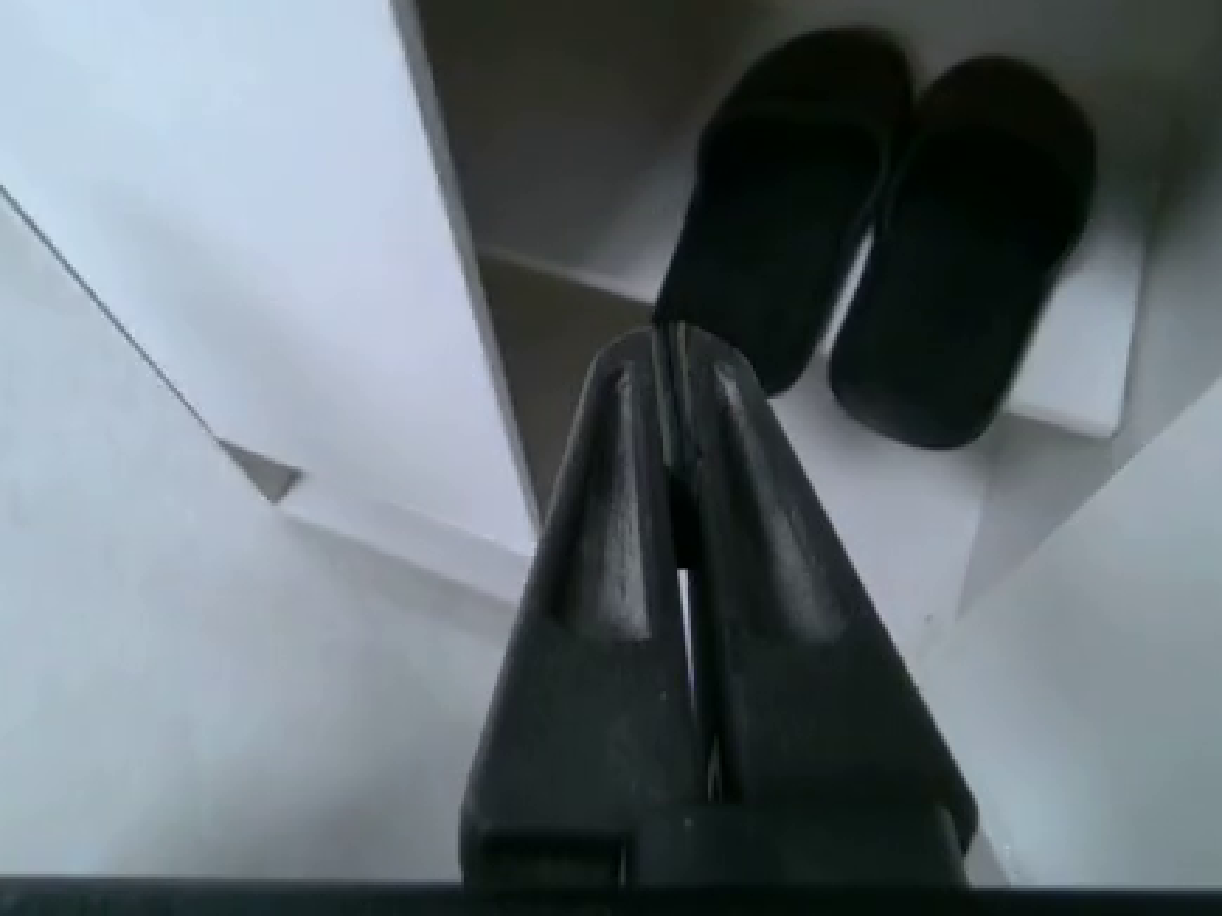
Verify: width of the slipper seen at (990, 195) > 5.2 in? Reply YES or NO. NO
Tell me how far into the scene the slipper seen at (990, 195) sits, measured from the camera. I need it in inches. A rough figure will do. 16 in or so.
